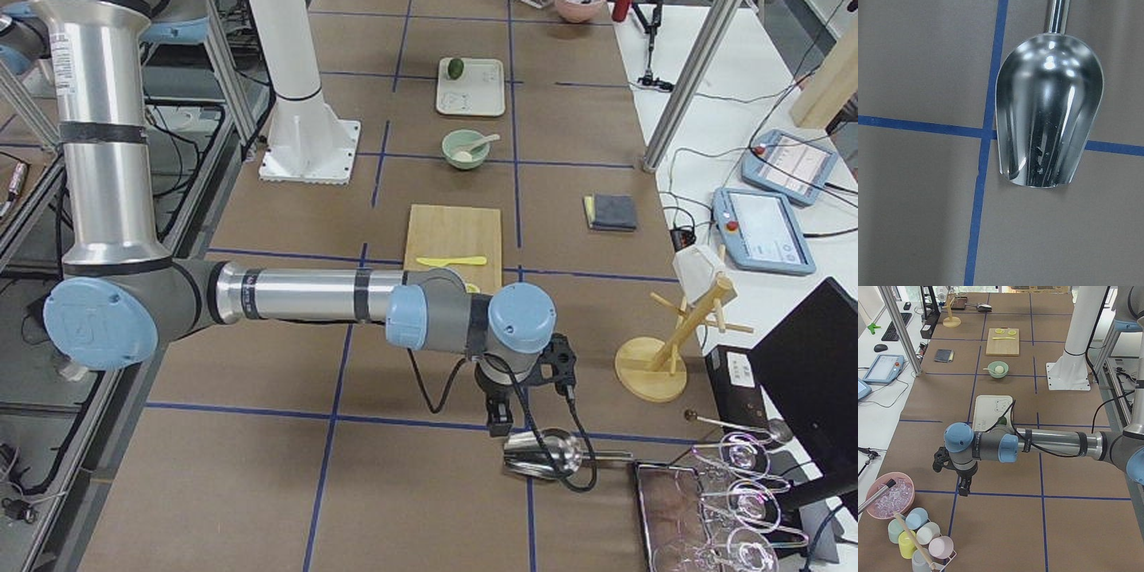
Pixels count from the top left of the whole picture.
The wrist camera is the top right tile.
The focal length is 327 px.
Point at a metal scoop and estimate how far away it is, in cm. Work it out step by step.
Location: (1050, 118)
Endpoints: (995, 87), (1103, 87)
Size in the image = 1103 - 995 = 108 px
Physical size: about 9.9 cm
Distance from the camera = focal length * physical size / size in the image = 327 * 9.9 / 108 = 30.0 cm
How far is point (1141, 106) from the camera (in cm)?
33.1
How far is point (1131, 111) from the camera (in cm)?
33.2
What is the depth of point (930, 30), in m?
0.35
